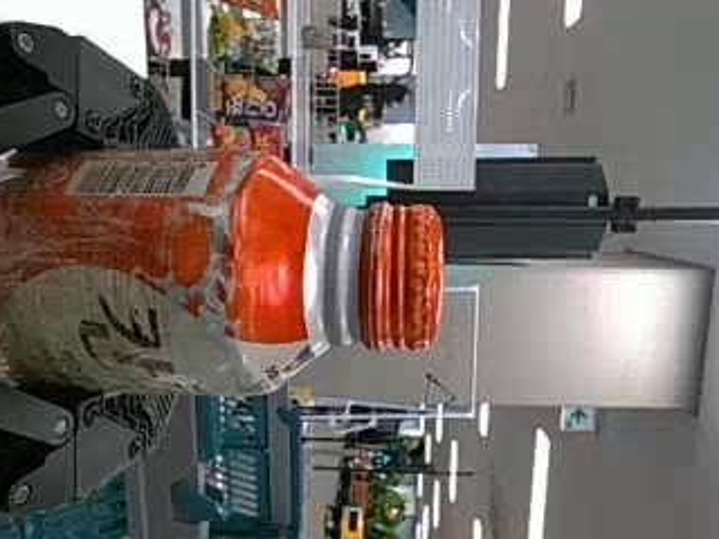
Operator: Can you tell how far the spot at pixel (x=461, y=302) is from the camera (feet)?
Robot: About 7.4 feet.
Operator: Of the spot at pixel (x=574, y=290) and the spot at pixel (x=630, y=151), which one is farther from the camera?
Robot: Farther: the spot at pixel (x=630, y=151)
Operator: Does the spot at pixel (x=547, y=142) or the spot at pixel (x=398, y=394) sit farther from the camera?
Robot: The spot at pixel (x=547, y=142) is deeper.
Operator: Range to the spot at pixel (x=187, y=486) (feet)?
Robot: Roughly 1.1 feet from the viewpoint.
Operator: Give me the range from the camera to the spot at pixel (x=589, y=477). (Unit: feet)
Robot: It's about 11.5 feet away.
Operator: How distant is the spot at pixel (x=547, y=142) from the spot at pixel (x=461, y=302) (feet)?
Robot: It's about 9.7 feet.
